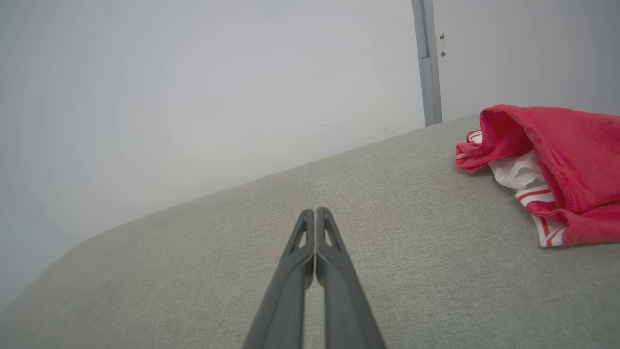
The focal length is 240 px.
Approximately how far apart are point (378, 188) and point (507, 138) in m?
0.147

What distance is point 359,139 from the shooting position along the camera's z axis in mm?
643

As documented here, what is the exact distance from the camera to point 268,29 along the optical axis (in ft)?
1.705

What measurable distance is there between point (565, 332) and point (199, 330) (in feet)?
0.931

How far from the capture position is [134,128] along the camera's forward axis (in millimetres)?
611

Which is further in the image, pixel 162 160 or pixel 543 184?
pixel 162 160

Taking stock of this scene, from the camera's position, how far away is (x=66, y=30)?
481 millimetres

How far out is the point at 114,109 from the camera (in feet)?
1.920

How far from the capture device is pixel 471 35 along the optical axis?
0.575 meters

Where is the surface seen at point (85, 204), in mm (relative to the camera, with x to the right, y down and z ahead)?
(-696, 96, 722)

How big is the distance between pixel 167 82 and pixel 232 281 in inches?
20.31

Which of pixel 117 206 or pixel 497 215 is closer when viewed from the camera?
pixel 497 215

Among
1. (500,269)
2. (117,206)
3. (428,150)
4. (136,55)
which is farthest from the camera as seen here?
(117,206)

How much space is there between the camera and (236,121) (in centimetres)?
61.5

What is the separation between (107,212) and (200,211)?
52.4 centimetres

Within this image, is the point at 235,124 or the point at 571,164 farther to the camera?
the point at 235,124

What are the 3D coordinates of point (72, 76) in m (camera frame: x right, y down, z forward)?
(-0.553, -0.227, 0.536)

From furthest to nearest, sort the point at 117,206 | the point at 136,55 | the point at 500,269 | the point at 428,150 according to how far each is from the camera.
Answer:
the point at 117,206 → the point at 136,55 → the point at 428,150 → the point at 500,269

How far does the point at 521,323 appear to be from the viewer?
15.0 cm

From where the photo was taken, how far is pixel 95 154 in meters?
0.644

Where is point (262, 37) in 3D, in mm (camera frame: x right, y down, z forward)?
(-103, -301, 527)

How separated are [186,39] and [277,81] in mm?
215

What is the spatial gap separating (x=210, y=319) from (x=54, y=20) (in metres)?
0.683
